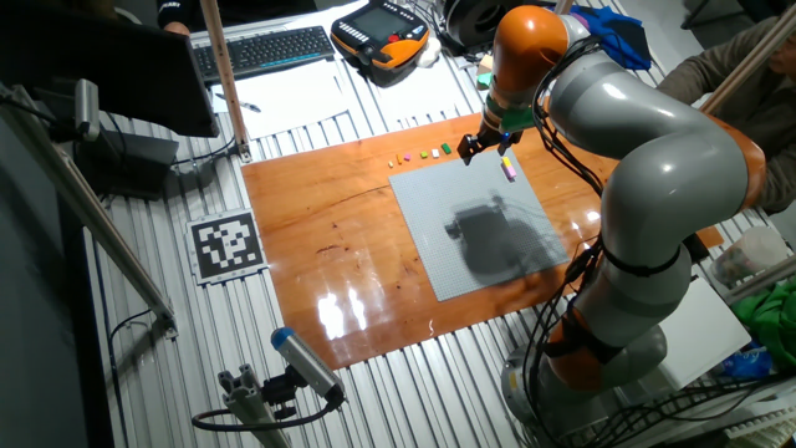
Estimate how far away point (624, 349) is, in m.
0.90
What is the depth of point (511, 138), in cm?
130.6
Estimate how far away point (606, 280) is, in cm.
86.9
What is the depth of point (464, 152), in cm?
125.8
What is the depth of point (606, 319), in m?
0.89
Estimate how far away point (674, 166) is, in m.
0.70
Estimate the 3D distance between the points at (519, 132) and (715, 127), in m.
0.54
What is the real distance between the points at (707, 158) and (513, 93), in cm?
42.5
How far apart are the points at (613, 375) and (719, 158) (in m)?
0.41
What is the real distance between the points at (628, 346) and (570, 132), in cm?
35.3
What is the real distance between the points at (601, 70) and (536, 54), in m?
0.14
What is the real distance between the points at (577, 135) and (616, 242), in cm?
18.2
